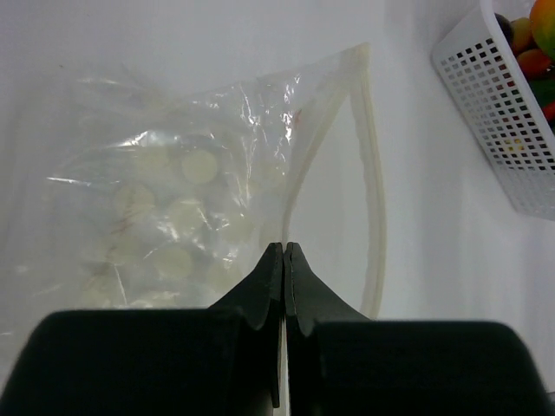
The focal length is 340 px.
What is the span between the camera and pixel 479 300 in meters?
0.449

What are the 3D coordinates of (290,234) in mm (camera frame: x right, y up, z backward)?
(9, -25, -335)

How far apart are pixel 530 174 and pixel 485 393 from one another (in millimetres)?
500

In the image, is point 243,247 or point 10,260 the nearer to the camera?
point 10,260

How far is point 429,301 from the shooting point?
16.16 inches

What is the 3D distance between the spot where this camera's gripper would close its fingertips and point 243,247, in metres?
0.166

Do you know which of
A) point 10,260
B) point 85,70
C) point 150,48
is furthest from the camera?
point 150,48

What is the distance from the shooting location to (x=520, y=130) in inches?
15.48

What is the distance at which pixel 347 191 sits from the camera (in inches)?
14.51

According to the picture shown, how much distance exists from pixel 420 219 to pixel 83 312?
1.386 feet

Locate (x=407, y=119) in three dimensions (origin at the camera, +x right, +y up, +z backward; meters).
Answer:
(0.154, 0.110, -0.416)

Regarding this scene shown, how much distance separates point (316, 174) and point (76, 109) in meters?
0.221

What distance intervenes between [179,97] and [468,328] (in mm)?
306

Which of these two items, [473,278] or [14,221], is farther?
[473,278]

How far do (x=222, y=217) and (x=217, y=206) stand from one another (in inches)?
0.43

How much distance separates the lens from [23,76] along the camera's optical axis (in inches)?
9.81

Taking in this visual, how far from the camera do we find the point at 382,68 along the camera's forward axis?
405mm

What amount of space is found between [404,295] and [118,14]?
401 millimetres

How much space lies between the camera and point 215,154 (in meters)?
0.305

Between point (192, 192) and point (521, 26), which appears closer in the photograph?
point (192, 192)

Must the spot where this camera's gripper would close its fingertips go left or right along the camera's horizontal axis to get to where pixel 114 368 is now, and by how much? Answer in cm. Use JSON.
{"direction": "left", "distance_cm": 1.7}

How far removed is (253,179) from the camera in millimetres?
320

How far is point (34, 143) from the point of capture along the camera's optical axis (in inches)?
9.80

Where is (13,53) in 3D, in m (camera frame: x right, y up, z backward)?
(-0.198, 0.115, -0.248)

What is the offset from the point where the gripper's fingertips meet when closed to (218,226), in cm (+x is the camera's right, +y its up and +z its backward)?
(-5.7, 0.3, -15.0)

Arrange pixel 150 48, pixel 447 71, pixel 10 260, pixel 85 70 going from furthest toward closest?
pixel 447 71, pixel 150 48, pixel 85 70, pixel 10 260

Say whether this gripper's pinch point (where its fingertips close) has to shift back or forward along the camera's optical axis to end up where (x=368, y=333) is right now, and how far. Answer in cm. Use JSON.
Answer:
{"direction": "back", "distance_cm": 11.6}
